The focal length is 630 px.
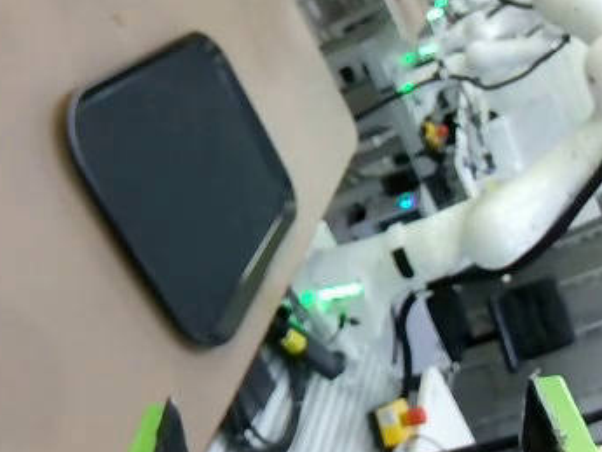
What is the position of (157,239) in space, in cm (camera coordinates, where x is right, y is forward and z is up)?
(-12.6, 55.7, -1.3)

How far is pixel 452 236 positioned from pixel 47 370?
0.791 m

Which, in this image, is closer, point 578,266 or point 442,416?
point 442,416

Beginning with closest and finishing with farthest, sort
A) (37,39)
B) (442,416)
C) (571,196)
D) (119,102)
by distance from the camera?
(37,39)
(119,102)
(571,196)
(442,416)

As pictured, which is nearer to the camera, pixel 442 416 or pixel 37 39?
pixel 37 39

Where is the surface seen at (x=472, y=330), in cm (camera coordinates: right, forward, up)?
(97.8, 356.8, -61.1)

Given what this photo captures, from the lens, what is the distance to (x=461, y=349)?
3.404m

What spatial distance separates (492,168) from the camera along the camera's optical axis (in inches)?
107.25

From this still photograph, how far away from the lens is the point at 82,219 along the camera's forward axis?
48.6cm

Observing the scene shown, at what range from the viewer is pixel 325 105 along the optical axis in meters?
1.084

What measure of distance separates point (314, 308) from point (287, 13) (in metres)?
0.512

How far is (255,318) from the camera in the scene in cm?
66.2

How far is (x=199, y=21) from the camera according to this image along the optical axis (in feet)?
2.507

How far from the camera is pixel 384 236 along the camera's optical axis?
1.123m

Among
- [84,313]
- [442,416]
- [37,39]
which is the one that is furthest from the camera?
[442,416]

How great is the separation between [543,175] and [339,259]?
0.386 m

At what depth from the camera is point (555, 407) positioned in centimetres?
12.0

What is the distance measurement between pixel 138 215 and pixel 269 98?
1.295 ft

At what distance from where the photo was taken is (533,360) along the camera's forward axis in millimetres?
3734

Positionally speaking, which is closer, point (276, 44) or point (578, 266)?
point (276, 44)

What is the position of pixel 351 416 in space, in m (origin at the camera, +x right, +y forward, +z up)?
(0.091, 1.129, -0.346)

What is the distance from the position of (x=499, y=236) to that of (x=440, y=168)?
174.3 cm

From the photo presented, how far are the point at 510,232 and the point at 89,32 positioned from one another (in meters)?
0.696
